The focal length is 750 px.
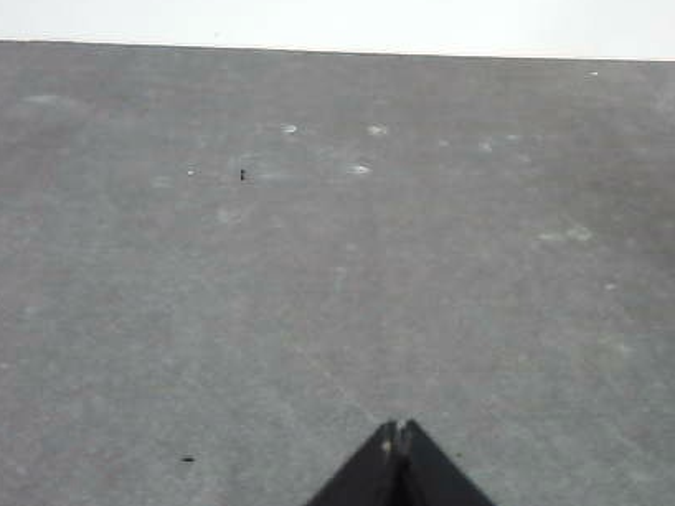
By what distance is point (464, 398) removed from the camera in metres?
0.309

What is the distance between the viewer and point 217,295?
369 millimetres

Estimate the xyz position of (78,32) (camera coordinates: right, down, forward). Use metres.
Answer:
(-0.236, -0.202, 0.727)

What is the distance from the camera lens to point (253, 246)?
0.412m

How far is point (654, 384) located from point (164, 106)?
16.59 inches

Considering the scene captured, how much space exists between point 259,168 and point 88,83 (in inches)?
8.39

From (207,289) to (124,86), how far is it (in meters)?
0.314

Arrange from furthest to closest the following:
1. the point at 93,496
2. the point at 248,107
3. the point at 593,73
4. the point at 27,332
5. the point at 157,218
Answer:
the point at 593,73, the point at 248,107, the point at 157,218, the point at 27,332, the point at 93,496

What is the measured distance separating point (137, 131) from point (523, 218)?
27.9 cm

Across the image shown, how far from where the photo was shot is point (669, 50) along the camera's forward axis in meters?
0.746

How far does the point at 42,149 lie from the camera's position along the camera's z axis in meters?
0.516

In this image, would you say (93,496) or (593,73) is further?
(593,73)

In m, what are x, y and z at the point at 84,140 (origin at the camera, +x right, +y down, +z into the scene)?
(-0.170, -0.075, 0.531)

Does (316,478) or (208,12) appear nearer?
(316,478)

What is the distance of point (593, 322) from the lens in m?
0.357

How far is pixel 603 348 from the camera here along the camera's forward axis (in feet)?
1.116

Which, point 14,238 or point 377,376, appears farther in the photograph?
point 14,238

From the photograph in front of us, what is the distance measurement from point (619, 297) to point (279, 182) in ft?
0.723

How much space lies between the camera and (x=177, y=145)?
1.729 ft

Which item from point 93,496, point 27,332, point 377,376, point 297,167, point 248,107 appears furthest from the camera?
point 248,107

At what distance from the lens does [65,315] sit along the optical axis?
0.353 metres

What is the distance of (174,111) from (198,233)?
0.192m

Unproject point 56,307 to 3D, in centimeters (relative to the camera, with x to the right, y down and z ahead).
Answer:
(-12.9, 2.6, 35.9)
